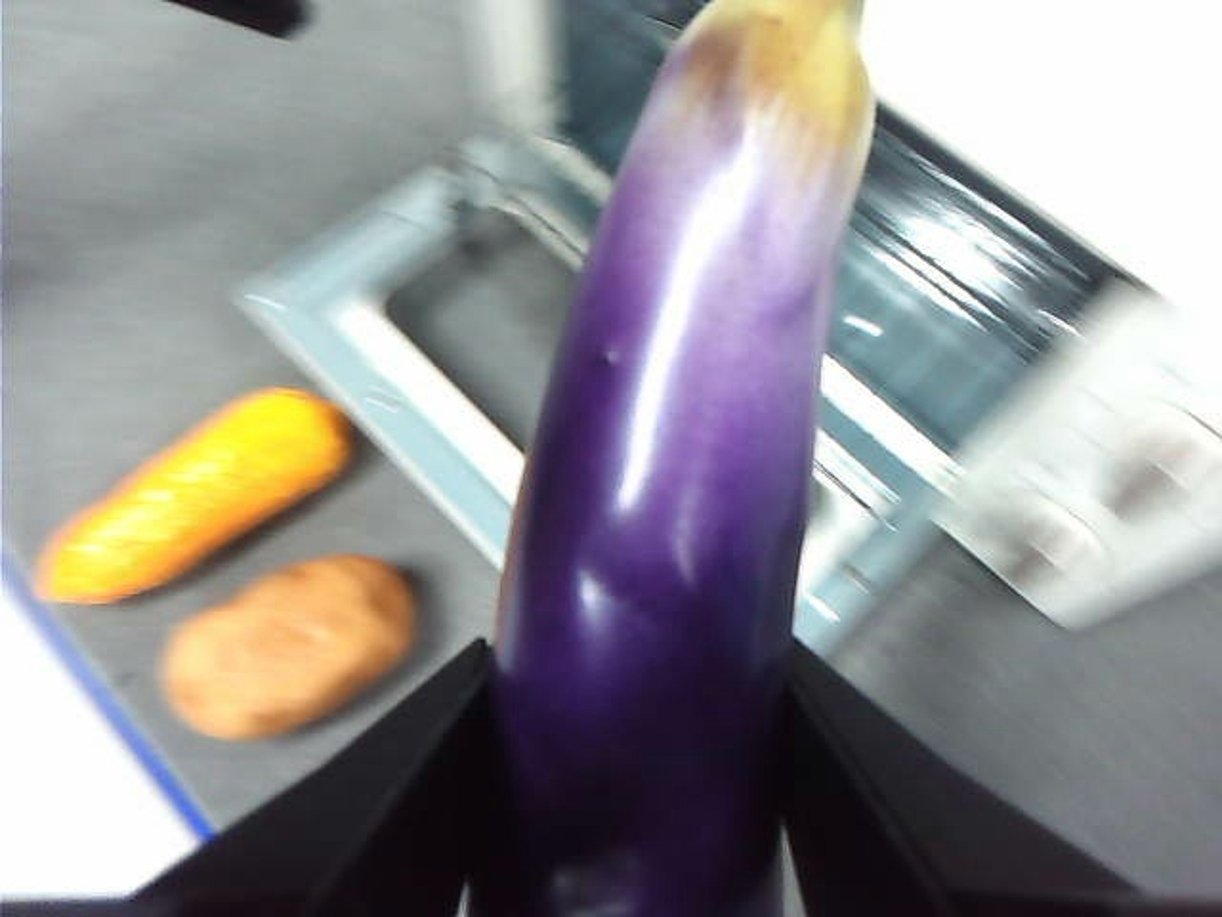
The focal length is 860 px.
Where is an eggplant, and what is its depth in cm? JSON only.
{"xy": [695, 383], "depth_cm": 9.3}
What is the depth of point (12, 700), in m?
0.357
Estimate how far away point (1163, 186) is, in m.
0.220
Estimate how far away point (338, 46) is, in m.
0.527
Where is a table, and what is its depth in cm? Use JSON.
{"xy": [172, 172], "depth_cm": 48.0}
